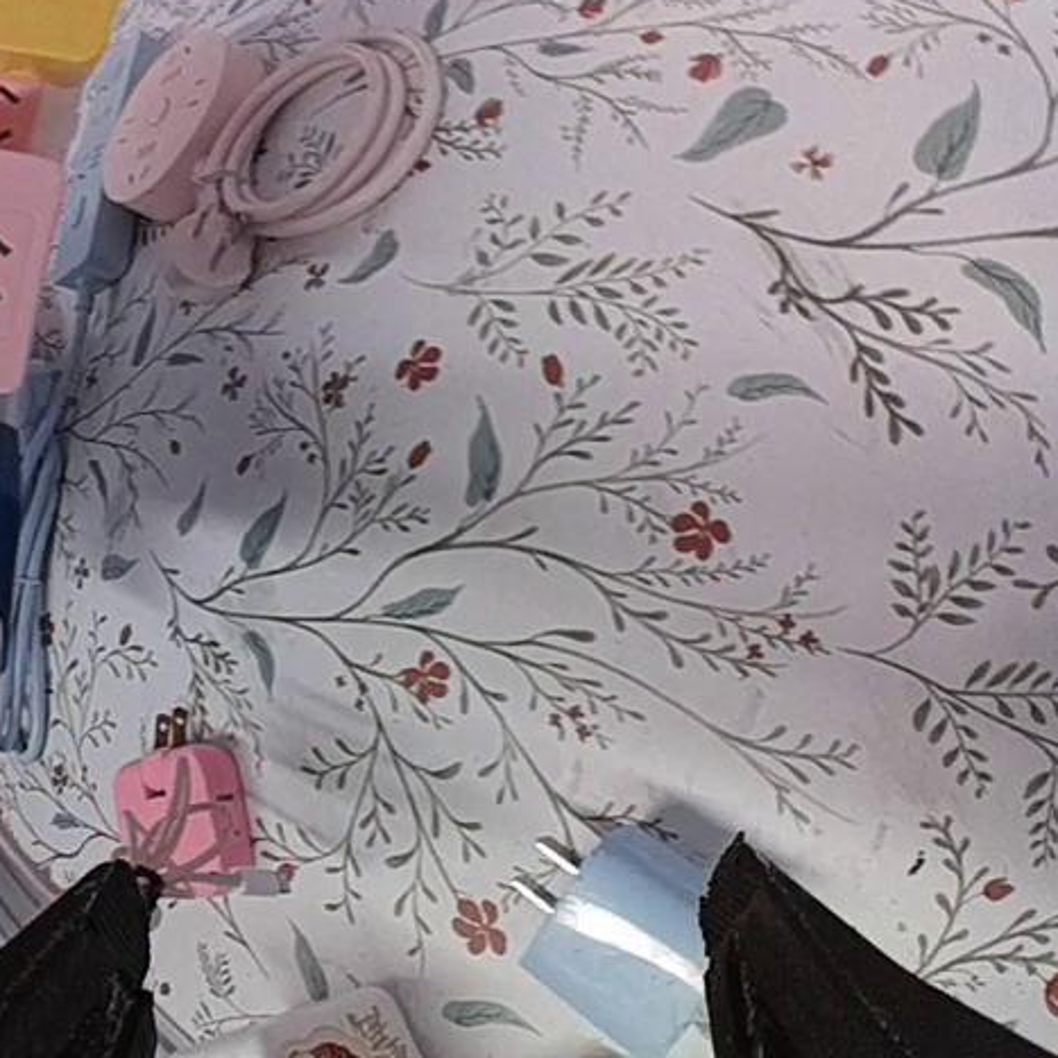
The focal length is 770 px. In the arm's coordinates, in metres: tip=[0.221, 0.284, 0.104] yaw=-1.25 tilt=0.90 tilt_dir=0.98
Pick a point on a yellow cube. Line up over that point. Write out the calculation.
Yellow cube: pixel (41, 26)
Where the gripper would land: (676, 798)
Offset right in the picture: about -0.070 m
Offset up in the picture: about 0.171 m
Picture right, in the arm's axes = (cos(yaw), sin(yaw)) = (cos(-1.25), sin(-1.25)) = (0.315, -0.949)
Picture up, in the arm's axes = (-sin(yaw), cos(yaw)) = (0.949, 0.315)
Move = offset right * picture right + offset up * picture up = -0.070 * (0.315, -0.949) + 0.171 * (0.949, 0.315) = (0.140, 0.120) m
Goal = tip + move = (0.221, 0.284) + (0.140, 0.120) = (0.361, 0.404) m
Distance to move = sqrt(0.140^2 + 0.120^2) = 0.184 m
Lined up before moving (within 0.02 m)? 0.184 >= 0.02, so no
